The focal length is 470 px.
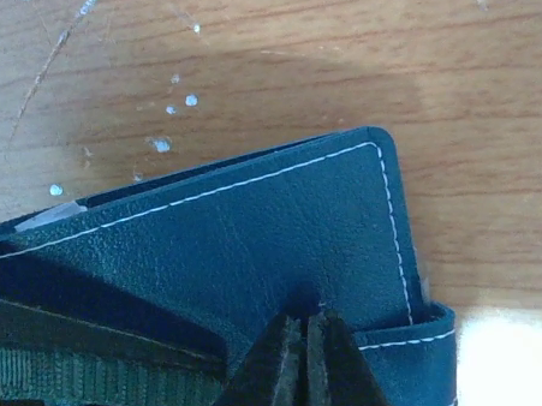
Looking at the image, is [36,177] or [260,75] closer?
[260,75]

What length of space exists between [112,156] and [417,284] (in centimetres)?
8.6

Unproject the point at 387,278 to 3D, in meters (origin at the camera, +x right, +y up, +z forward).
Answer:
(0.023, -0.015, 0.094)

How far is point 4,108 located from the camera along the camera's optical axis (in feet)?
0.463

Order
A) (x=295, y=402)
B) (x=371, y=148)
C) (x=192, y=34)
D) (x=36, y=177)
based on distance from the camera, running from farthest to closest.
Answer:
(x=36, y=177), (x=192, y=34), (x=371, y=148), (x=295, y=402)

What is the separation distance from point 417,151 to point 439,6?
0.097 ft

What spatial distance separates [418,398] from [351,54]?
0.238 ft

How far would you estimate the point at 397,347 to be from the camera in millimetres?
95

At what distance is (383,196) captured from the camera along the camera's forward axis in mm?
91

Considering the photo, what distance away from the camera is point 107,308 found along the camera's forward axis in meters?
0.092

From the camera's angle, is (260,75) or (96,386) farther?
(260,75)

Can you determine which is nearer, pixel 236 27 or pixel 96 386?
pixel 96 386

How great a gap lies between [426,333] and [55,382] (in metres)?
0.067

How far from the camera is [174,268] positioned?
0.298 feet

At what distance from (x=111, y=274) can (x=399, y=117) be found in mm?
65

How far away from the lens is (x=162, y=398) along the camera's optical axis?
0.292ft

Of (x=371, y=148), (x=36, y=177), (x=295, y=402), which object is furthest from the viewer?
(x=36, y=177)

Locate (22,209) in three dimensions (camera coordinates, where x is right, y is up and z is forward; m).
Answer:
(-0.077, -0.002, 0.151)

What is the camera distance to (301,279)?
0.305 ft

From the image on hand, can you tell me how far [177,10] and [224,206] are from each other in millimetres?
52

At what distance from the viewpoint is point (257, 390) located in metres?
0.062

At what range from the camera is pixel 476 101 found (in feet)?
0.297

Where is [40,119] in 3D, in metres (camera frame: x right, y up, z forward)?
(-0.066, 0.024, 0.137)
